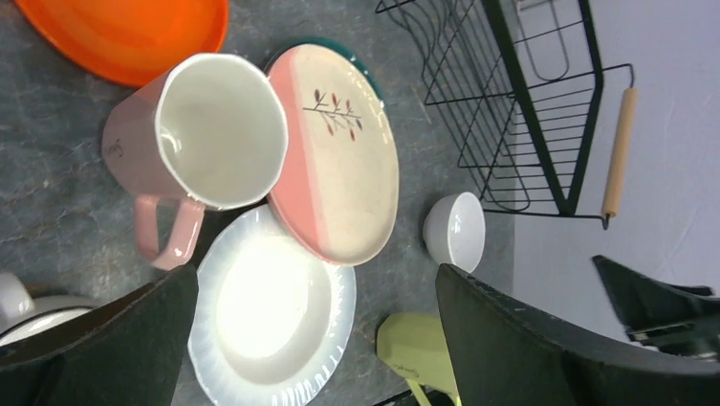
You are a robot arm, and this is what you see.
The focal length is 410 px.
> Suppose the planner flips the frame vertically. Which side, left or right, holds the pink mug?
left
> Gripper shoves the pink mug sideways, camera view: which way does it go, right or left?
left
